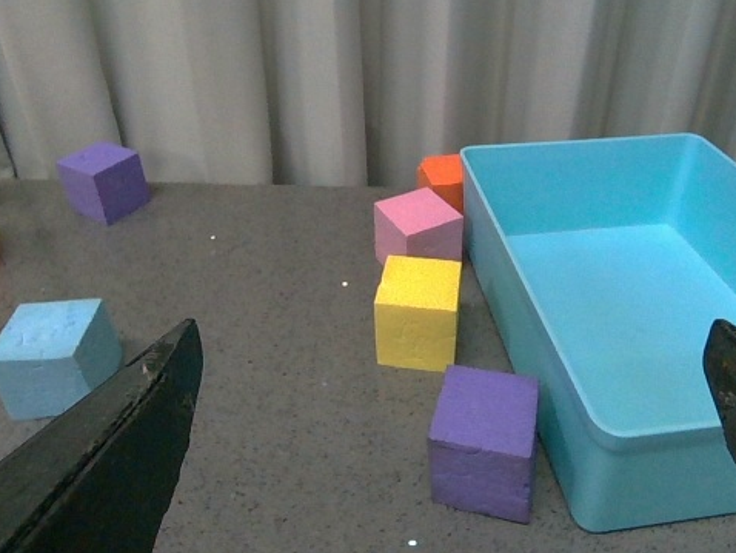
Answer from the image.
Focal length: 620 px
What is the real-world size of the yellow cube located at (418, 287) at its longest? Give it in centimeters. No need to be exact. 8 cm
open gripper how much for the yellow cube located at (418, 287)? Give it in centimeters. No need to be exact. 6 cm
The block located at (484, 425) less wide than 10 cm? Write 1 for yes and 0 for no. 1
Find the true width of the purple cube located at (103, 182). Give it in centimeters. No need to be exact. 8 cm
